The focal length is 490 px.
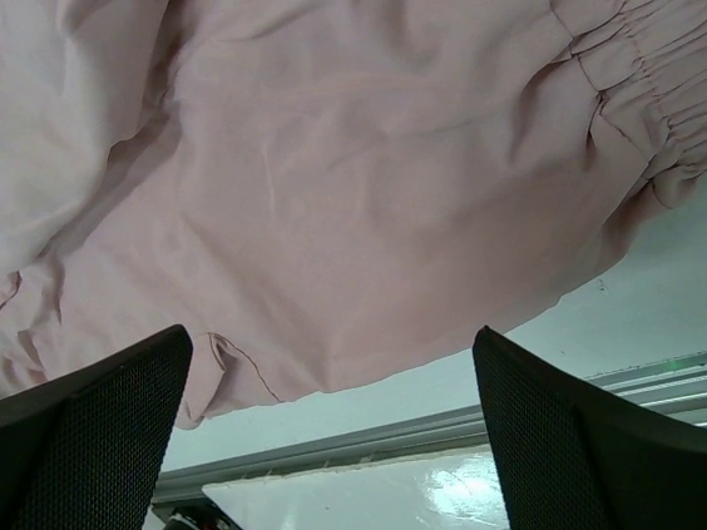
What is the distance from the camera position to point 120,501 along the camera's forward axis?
103mm

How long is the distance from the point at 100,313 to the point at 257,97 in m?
0.30

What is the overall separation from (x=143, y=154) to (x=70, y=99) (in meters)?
0.06

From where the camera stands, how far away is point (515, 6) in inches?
5.76

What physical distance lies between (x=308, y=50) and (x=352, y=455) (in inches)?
12.51

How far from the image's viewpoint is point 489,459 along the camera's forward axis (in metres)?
0.32

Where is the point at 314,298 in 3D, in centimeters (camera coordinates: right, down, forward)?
(-2.4, 2.1, 29.8)

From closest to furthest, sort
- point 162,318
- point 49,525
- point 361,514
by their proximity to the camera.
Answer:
point 49,525 → point 162,318 → point 361,514

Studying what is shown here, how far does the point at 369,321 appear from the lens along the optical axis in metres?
0.29

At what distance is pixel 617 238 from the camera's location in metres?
0.18

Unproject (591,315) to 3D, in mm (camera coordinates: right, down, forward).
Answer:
(115, 24, 236)

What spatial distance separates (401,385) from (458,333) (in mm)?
73

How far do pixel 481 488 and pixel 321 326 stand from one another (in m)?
0.17

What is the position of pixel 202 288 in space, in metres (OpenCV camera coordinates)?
(-0.101, 0.016, 0.328)

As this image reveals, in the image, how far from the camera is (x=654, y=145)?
15.2 cm

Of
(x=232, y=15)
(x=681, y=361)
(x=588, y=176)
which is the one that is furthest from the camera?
(x=681, y=361)

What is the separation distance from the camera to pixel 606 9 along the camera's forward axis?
0.451 feet

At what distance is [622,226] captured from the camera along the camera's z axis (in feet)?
0.58

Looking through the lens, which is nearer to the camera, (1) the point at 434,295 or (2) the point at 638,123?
(2) the point at 638,123

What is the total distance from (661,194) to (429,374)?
0.18 meters

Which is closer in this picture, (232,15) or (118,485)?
(118,485)

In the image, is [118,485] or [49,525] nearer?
[49,525]

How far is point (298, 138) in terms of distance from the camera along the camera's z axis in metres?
0.24
